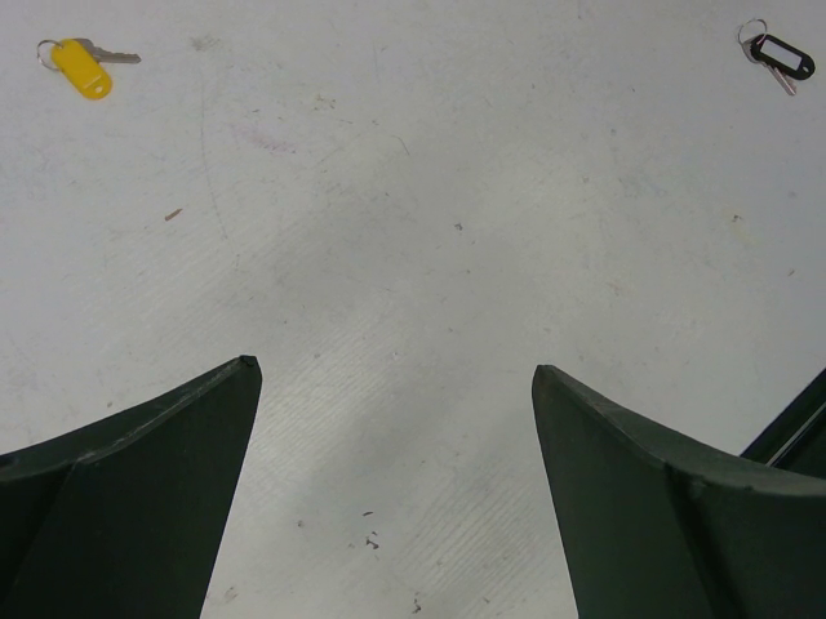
If the small silver key at (105, 57) were pushed to the left in the image, would it end up nearer the photo's centre? no
If you push the small silver key at (105, 57) toward the centre of the photo, on which side of it are you, right or left? left
